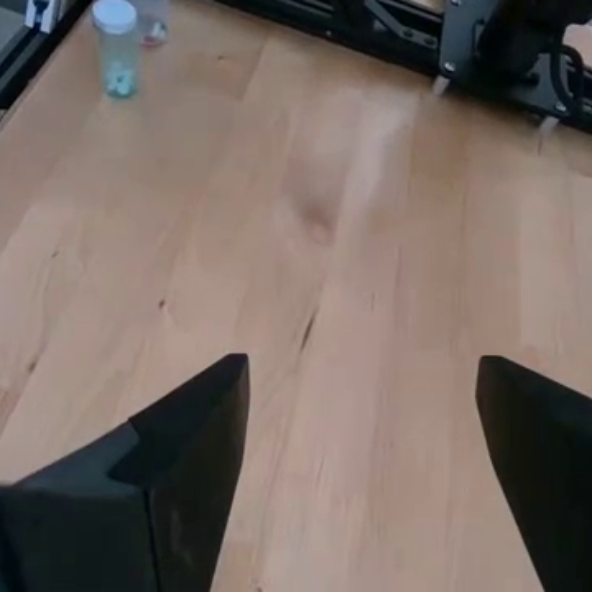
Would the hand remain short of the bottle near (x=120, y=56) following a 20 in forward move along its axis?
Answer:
nope
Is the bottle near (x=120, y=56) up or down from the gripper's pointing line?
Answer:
The gripper should go up.
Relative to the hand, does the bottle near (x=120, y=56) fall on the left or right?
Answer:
For the bottle near (x=120, y=56), it's left.
